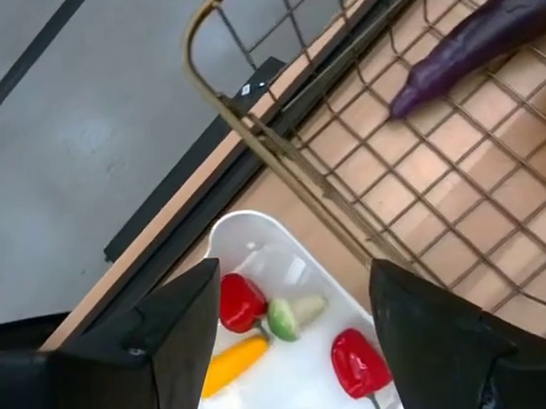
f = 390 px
how much to nudge the hand left or right for the small red pepper at (243,301)
0.9 in to the left
In the gripper's frame of reference, is the small red pepper at (243,301) up or down from the jaws' axis, and how much?
3.2 in down
so is the dark eggplant at (523,11) left of the tool tip or what
(Y/N)
N
How much does the wrist need to advance for the fingertips to be even with the white tray at (287,391)?
3.7 in
How far in the gripper's pointing direction does the small red pepper at (243,301) lie beyond the fingertips?
4.3 in
